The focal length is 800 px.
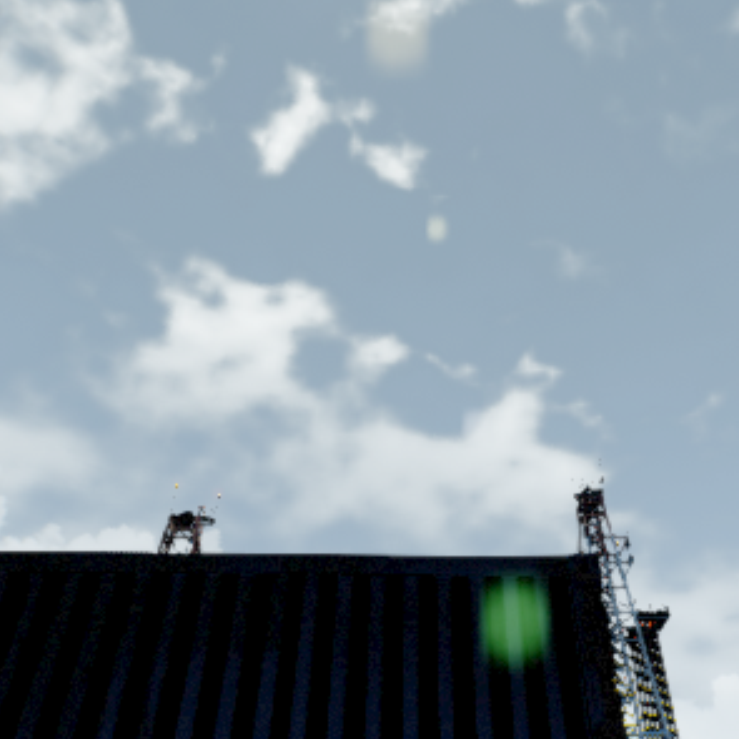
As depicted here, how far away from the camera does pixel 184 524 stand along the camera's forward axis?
66.3 metres

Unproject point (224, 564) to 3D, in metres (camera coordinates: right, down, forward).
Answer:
(-1.26, 1.77, 7.50)

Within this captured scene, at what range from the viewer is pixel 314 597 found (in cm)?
730

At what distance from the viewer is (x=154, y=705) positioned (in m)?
6.76

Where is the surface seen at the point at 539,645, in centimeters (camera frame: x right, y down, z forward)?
(150, 242, 699)

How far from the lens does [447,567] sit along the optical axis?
744 cm

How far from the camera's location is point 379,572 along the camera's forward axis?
7.42 m

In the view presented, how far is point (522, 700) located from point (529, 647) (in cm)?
45

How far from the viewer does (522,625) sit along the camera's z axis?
7094 mm

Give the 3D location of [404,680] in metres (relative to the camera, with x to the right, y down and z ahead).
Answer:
(0.32, 2.59, 6.83)

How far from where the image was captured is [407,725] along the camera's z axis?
6603 mm

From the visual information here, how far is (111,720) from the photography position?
22.0 ft

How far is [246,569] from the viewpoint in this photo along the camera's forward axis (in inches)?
294
